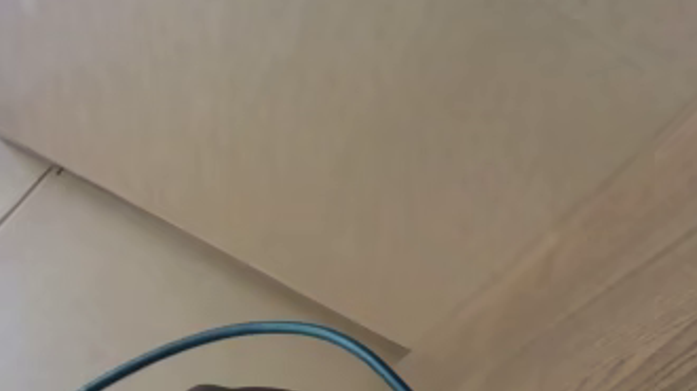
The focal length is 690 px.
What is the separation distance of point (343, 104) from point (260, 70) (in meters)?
0.098

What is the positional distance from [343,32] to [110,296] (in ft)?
1.931

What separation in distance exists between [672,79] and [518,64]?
0.145m

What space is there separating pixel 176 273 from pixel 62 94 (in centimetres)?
31.4

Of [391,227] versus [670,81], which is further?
[391,227]

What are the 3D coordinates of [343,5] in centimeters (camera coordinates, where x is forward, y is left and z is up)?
(69.7, 0.2, 18.4)

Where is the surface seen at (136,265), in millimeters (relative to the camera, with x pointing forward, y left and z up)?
(1115, 323, -111)

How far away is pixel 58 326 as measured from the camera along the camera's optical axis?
1.025 metres

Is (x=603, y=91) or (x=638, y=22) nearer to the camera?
(x=638, y=22)

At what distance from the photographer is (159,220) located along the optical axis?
113.9cm

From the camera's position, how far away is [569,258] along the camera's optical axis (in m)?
0.710

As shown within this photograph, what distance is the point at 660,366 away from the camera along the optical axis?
46.3 cm

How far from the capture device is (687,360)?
1.431 ft

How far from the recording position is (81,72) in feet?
3.048

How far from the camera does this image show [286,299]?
1164mm

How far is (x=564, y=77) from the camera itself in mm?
654

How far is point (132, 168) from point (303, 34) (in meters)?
0.421

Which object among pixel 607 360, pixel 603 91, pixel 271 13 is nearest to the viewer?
pixel 607 360

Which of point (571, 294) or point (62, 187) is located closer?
point (571, 294)

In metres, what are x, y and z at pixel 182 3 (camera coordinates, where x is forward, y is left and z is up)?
(0.774, 0.169, 0.200)

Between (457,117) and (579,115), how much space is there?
0.430 feet

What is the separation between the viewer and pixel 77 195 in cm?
114.9

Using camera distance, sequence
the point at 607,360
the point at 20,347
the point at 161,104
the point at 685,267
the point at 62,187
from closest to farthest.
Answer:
the point at 685,267
the point at 607,360
the point at 161,104
the point at 20,347
the point at 62,187
